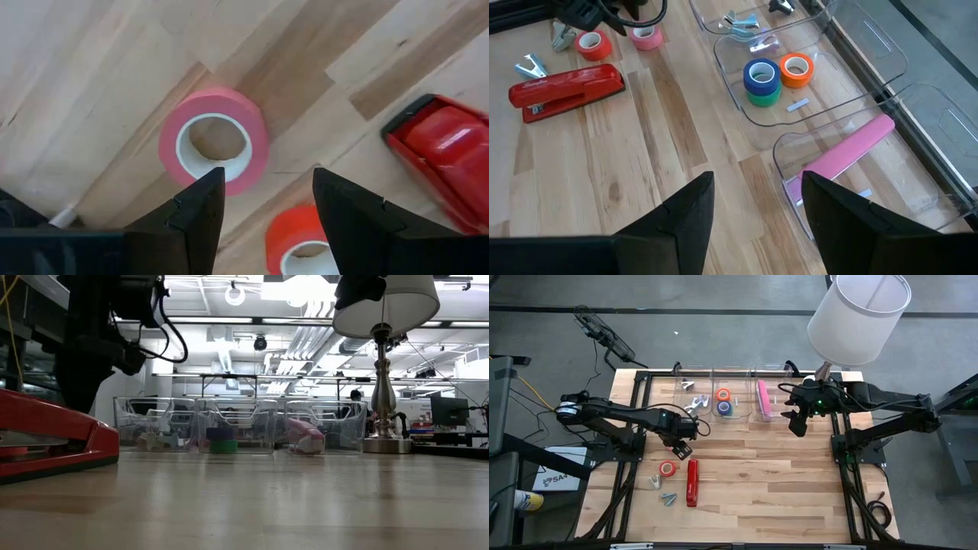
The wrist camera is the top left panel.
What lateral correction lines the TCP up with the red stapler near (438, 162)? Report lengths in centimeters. Right 8.3 centimetres
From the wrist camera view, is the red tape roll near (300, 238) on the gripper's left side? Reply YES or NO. NO
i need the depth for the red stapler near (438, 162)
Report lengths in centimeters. 11.9 centimetres
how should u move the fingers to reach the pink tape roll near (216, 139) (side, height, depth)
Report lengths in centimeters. Left 3.0 centimetres; up 0.0 centimetres; forward 5.5 centimetres
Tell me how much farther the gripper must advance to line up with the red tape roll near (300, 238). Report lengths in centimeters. 3.2 centimetres
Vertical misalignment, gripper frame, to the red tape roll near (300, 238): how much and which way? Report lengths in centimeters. Down 6.0 centimetres
